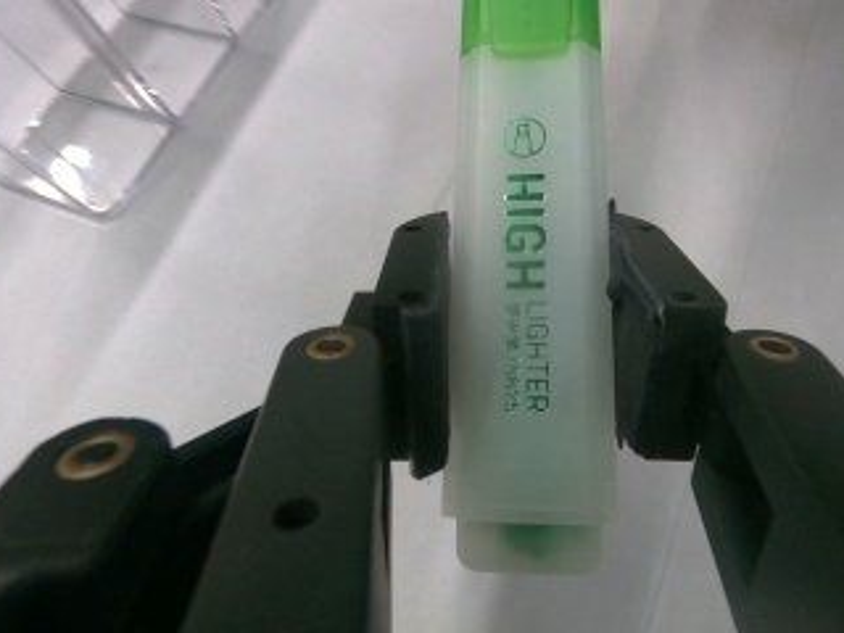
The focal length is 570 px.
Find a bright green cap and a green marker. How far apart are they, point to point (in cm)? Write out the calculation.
Bright green cap: at (531, 27), depth ≈ 8.7 cm
Green marker: at (531, 465), depth ≈ 7.8 cm
Offset in the image plane ≈ 6.4 cm
Depth offset = 8.7 - 7.8 = 0.9 cm
Straight-line distance = √(offset in the image plane² + depth offset²) = √(6.4² + 0.9²) = 6.5 cm
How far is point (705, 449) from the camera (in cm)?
7.8
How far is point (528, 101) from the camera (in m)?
0.09
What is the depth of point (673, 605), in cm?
13.1
